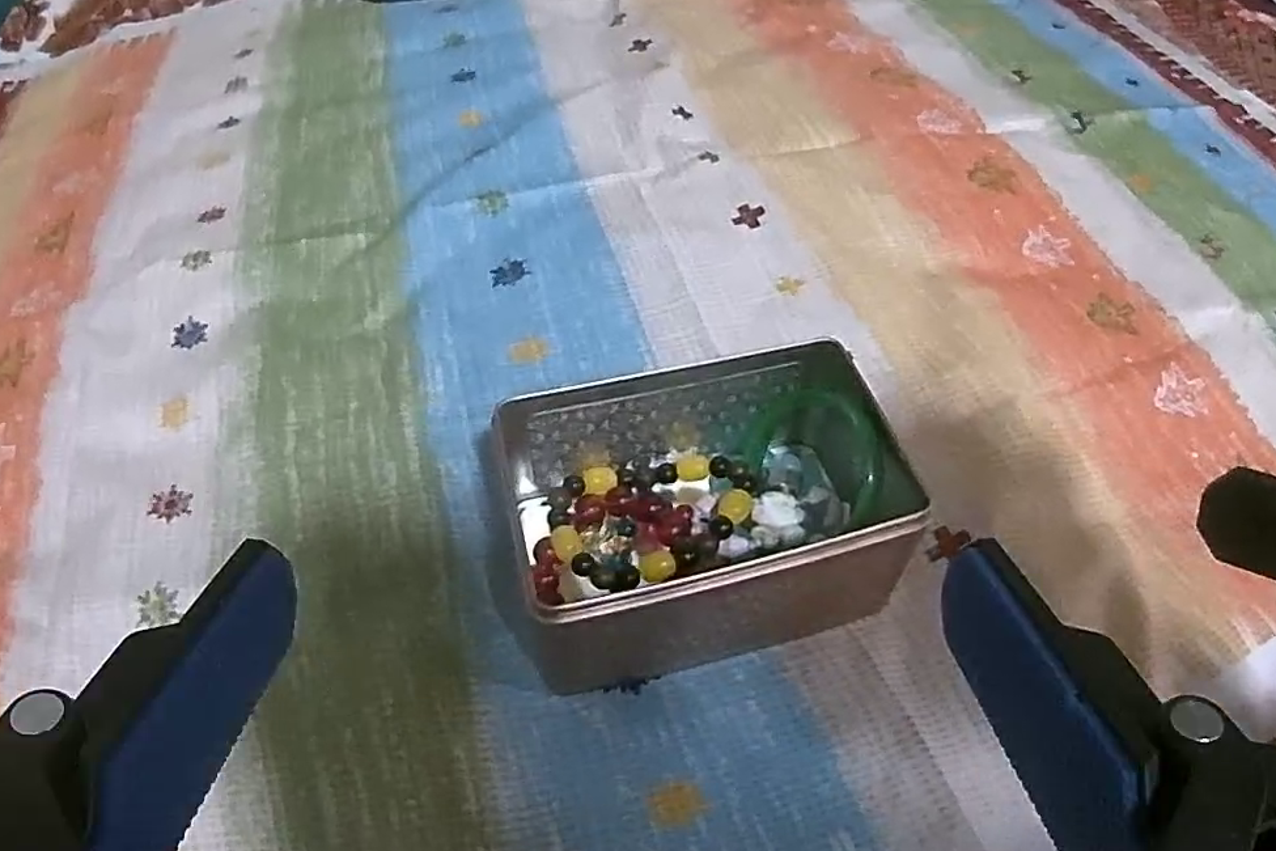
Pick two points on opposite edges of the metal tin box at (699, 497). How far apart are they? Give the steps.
Physical size ≈ 11.2 cm
Opposite edges: (673, 368), (732, 657)
Apparent size = √((732 − 673)² + (657 − 368)²) = 295 px
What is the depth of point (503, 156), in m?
0.512
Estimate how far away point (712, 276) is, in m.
0.432
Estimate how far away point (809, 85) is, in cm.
57.8
